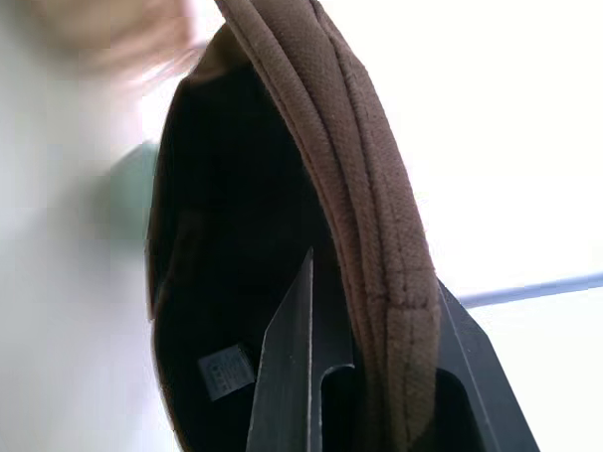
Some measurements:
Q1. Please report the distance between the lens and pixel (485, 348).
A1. 66 millimeters or so.

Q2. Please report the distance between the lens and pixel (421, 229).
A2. 64 millimeters or so.

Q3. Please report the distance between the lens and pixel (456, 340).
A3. 65 millimeters or so.

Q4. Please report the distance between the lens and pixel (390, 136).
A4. 67 millimeters or so.

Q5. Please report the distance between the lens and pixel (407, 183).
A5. 65 millimeters or so.

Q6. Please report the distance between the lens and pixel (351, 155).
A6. 62 millimeters or so.

